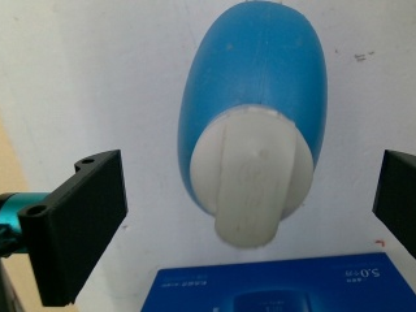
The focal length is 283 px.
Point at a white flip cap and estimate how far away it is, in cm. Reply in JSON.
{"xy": [250, 181], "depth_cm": 6.7}
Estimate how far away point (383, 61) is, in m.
0.238
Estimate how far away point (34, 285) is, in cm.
35.6
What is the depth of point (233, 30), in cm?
9.3
